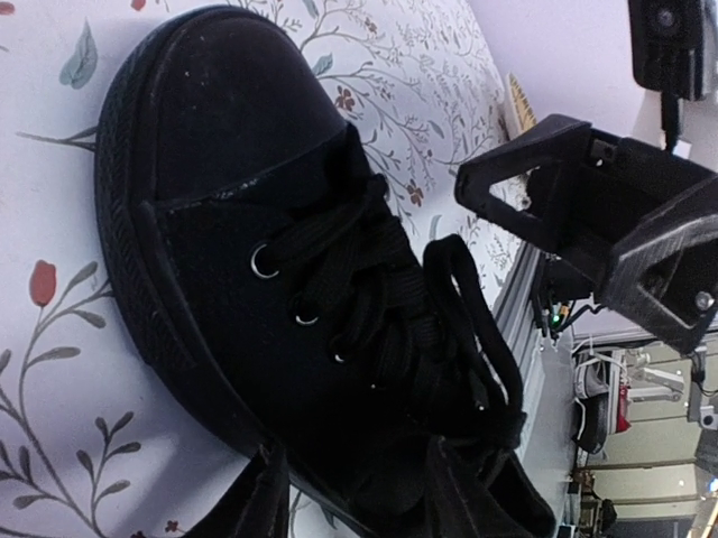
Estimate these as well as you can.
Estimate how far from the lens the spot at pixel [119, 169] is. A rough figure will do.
0.07 m
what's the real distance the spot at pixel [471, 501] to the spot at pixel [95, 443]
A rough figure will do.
0.09 m
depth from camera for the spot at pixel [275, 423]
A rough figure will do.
0.09 m
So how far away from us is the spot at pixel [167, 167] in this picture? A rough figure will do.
0.07 m
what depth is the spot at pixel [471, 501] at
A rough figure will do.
0.06 m
